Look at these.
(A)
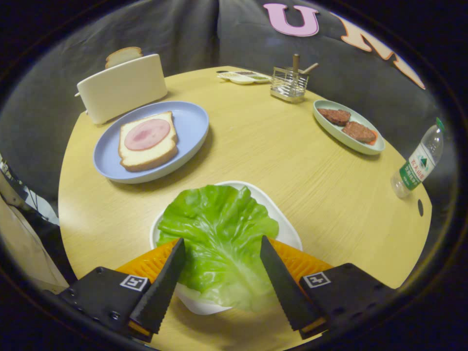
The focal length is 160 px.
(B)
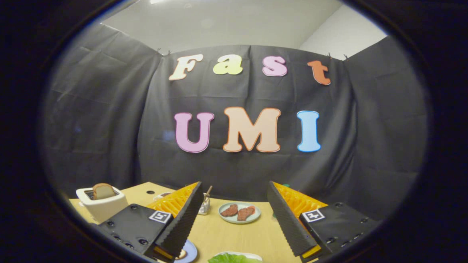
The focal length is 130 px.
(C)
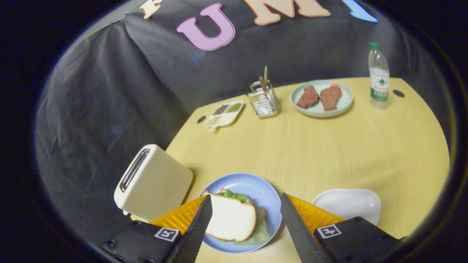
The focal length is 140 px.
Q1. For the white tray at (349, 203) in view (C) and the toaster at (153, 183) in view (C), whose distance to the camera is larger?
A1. The toaster is further.

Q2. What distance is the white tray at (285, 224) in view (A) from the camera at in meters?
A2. Roughly 0.163 m.

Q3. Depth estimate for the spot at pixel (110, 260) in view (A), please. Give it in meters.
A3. 0.123 m.

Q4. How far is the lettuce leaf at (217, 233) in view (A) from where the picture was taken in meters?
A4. The camera is 0.141 m from the lettuce leaf at (217, 233) in view (A).

